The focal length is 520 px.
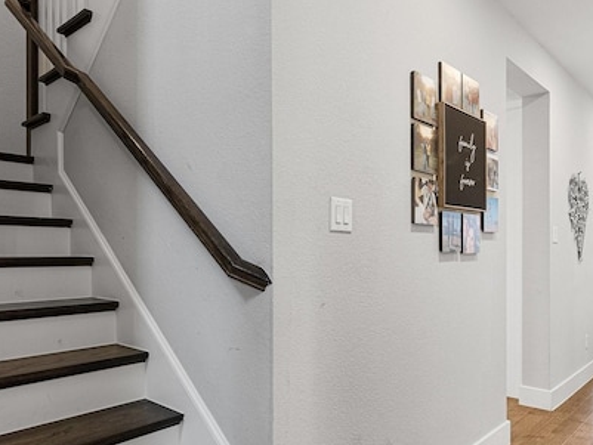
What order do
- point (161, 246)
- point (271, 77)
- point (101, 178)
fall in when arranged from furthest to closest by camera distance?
1. point (101, 178)
2. point (161, 246)
3. point (271, 77)

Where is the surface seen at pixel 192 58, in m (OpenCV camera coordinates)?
(-0.37, -0.59, 1.92)

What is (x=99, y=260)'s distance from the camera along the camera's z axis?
8.06ft

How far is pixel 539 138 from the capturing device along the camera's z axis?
367 centimetres

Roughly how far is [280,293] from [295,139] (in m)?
0.49

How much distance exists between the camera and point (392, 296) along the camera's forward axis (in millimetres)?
2076

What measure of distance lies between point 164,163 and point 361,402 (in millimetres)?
1171

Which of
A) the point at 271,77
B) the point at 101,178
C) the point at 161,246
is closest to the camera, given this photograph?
the point at 271,77

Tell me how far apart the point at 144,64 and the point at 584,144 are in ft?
12.3

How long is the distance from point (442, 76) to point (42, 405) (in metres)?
2.07

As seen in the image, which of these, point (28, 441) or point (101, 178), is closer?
point (28, 441)

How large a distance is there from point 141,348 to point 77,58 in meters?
1.51

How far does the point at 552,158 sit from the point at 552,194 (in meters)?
0.26

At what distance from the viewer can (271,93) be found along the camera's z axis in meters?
1.61

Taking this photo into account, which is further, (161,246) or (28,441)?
(161,246)

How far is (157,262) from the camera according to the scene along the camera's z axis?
2092 millimetres

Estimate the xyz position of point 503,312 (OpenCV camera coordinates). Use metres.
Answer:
(1.19, 0.52, 2.92)

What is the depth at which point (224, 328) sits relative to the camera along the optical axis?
1.75 metres

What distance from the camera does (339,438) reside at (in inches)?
71.7

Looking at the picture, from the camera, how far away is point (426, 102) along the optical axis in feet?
7.49

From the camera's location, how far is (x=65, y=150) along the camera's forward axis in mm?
2848

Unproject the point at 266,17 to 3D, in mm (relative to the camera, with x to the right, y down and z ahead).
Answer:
(-86, -626, 1622)

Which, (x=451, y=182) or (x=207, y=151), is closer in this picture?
(x=207, y=151)
